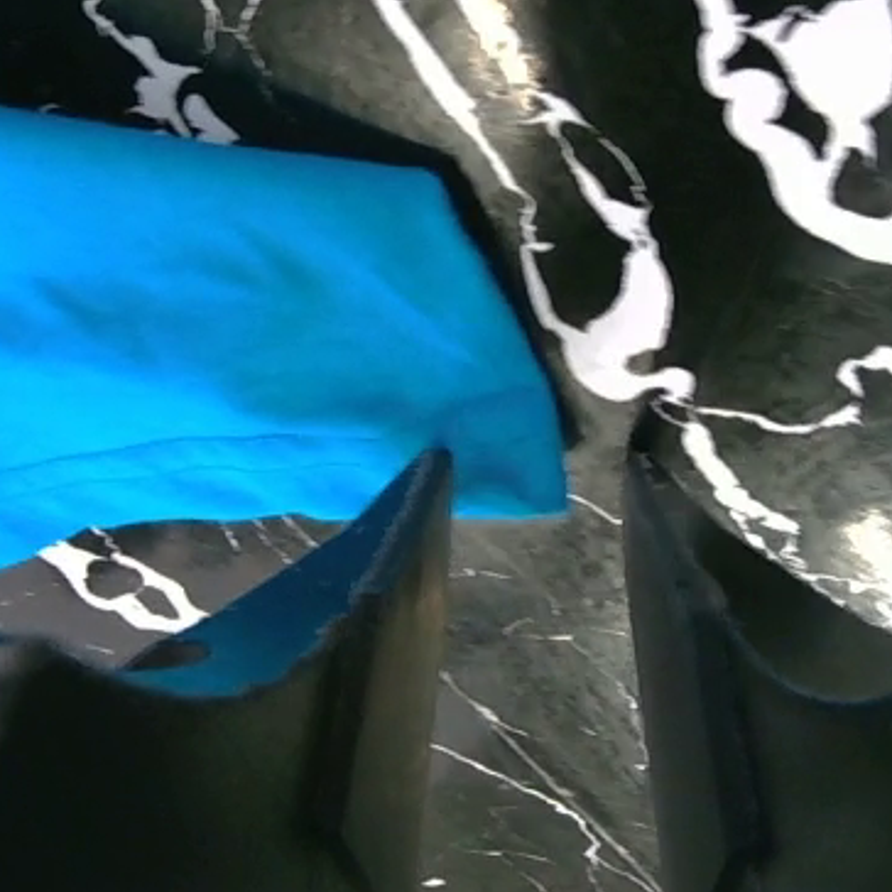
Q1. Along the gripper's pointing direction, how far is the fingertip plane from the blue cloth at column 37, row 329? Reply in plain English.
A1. To be level with the blue cloth at column 37, row 329, the gripper must still advance 0.8 cm.

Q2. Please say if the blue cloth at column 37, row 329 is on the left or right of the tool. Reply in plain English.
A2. For alignment with the blue cloth at column 37, row 329, the direction of travel is left.

